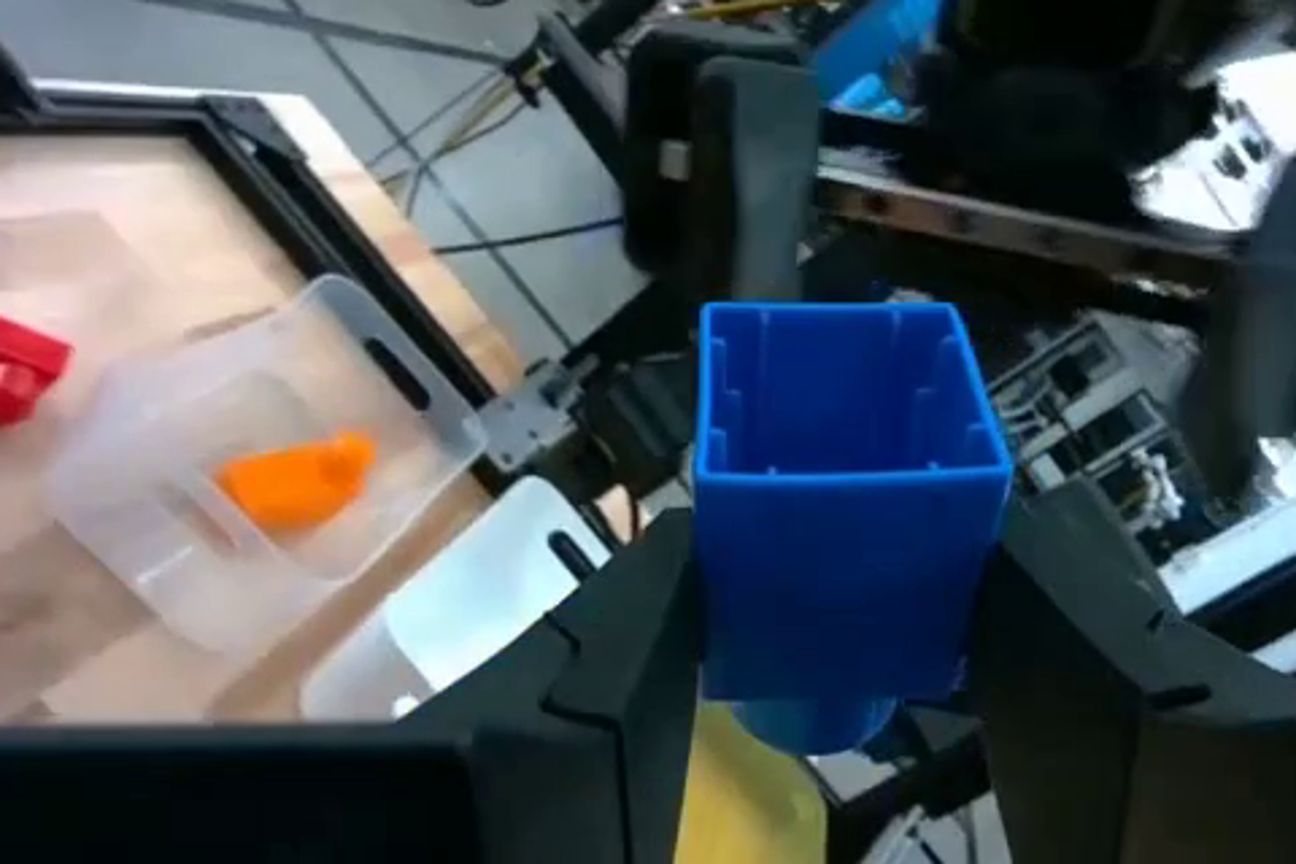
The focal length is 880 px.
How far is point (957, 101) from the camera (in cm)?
20.0
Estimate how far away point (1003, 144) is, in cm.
19.7
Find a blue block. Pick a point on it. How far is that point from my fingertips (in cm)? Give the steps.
Where the fingertips would meet: pixel (820, 539), depth: about 11.0 cm
Blue block: pixel (835, 422), depth: about 11.1 cm
Forward = object depth - fingertip depth = 11.1 - 11.0 = 0.1 cm
Right of the fingertips: about 0.2 cm
Down from the fingertips: about -1.5 cm
Total distance = sqrt(forward^2 + right^2 + down^2) = sqrt(0.1^2 + 0.2^2 + (-1.5)^2) = 1.5 cm
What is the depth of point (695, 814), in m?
0.60
